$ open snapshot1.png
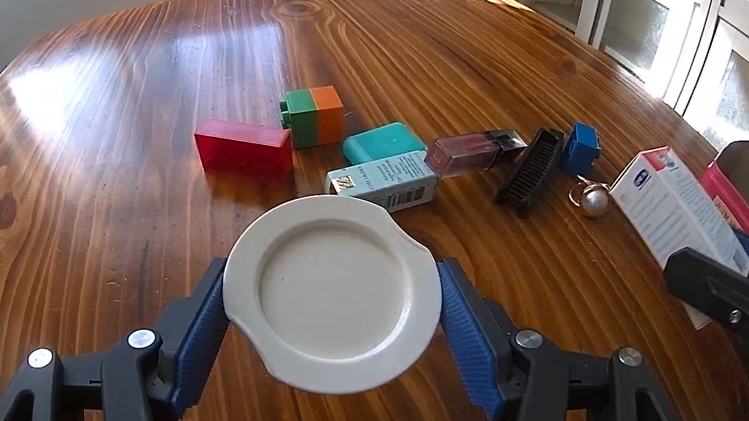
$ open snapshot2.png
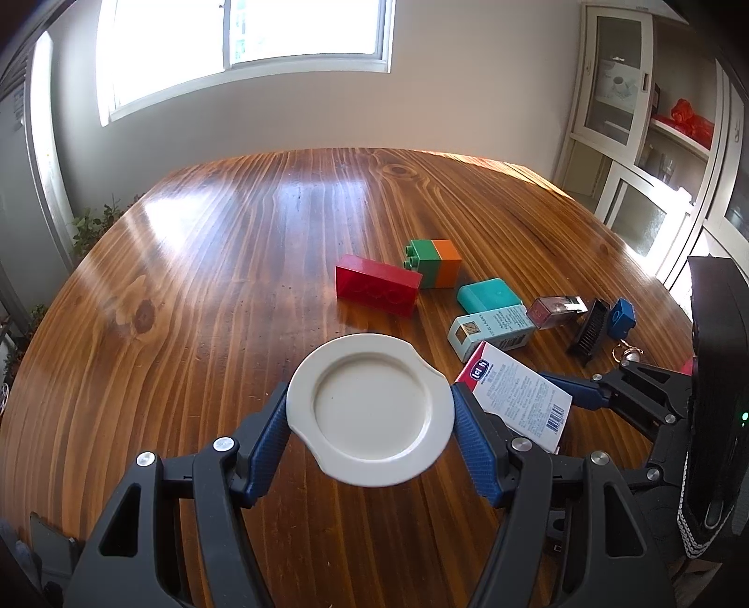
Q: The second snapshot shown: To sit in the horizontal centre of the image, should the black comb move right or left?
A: left
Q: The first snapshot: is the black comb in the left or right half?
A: right
